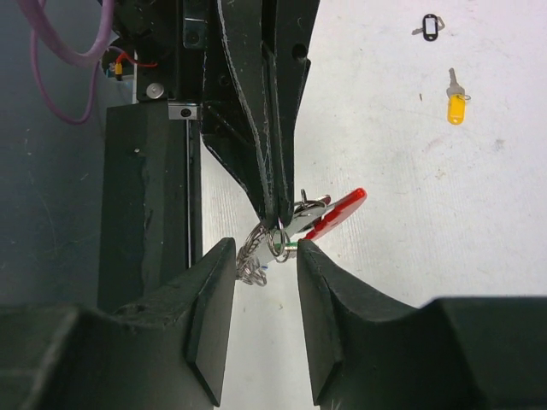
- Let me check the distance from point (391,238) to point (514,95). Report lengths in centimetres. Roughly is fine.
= 29
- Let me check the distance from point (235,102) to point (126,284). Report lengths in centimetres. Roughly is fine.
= 40
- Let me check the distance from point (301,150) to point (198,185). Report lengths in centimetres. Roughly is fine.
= 16
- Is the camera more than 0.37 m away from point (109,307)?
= yes
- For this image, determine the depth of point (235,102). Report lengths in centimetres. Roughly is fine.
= 18
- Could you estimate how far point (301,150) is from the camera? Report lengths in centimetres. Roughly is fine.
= 51
